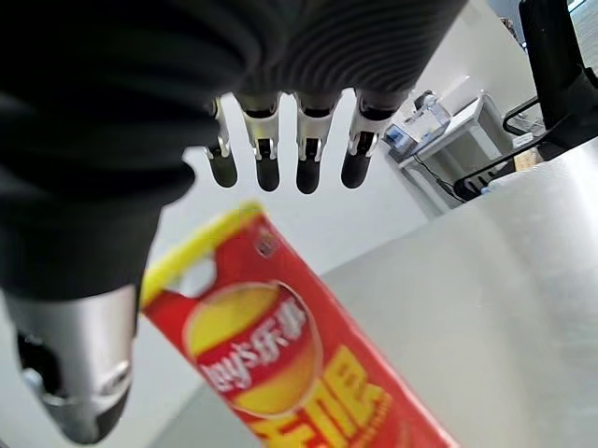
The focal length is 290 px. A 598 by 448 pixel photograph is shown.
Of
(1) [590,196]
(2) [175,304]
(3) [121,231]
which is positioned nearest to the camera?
(3) [121,231]

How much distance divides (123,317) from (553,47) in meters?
1.214

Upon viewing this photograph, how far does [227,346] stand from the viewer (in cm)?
11.2

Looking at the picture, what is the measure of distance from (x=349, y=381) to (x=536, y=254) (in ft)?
0.898

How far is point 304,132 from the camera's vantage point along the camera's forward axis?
0.150 m

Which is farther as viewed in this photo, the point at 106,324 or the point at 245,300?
the point at 245,300

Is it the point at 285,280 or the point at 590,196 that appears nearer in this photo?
the point at 285,280

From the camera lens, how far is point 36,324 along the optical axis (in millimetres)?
57

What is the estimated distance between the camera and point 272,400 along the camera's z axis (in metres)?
0.113

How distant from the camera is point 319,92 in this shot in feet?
0.284

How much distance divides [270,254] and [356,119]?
0.235 ft

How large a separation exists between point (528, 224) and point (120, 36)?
1.285ft

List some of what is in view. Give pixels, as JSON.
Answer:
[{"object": "can", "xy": [281, 355]}]

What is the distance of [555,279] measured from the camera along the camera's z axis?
25.3 centimetres

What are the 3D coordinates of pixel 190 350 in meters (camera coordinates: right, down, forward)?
(-0.035, 0.042, 0.110)

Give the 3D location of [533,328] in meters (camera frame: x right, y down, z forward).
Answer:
(0.198, 0.072, 0.235)

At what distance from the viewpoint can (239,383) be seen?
112mm

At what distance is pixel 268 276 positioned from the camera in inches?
4.53
